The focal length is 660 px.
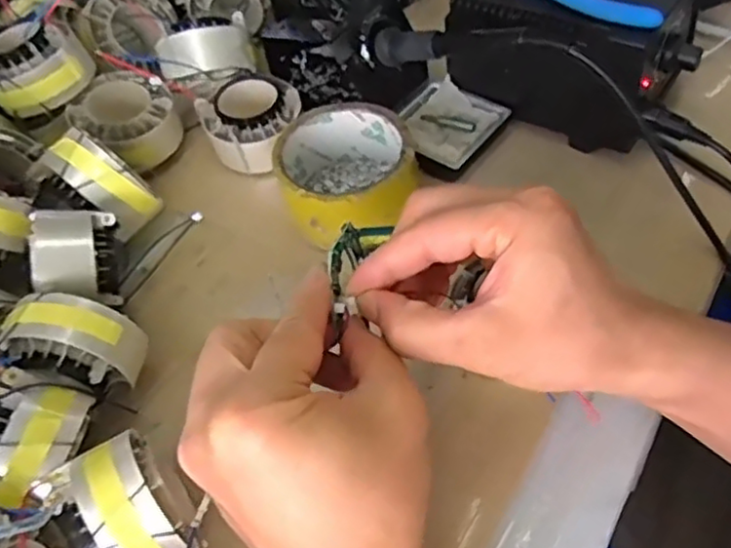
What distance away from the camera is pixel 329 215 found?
40.5 cm

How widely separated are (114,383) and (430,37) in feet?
0.891

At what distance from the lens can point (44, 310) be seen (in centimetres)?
35.4

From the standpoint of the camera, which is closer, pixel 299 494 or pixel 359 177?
pixel 299 494

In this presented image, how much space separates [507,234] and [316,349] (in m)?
0.087

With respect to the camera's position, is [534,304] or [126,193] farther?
[126,193]

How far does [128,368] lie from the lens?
0.362m

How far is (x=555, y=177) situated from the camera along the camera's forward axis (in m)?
0.468

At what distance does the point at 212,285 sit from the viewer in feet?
1.425

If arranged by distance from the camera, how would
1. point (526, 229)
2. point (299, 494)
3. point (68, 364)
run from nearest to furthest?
point (299, 494) < point (526, 229) < point (68, 364)

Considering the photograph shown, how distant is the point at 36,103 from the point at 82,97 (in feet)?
0.091

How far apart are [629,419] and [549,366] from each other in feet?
0.306

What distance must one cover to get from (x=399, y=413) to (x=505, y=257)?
75mm

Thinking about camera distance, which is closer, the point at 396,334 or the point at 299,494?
the point at 299,494

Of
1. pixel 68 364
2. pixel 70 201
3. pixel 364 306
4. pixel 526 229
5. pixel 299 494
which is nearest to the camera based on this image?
pixel 299 494

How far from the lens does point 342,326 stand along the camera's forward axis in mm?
294

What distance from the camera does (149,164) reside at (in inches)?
19.27

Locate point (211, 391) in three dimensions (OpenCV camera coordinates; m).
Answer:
(-0.056, 0.044, 0.253)

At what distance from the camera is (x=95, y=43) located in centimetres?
53.0

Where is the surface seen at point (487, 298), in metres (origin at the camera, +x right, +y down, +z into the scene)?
(0.050, 0.010, 0.265)

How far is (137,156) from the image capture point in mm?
483

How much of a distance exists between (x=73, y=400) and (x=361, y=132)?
23.9 centimetres

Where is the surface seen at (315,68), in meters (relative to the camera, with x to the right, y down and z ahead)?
(-0.036, -0.157, 0.540)
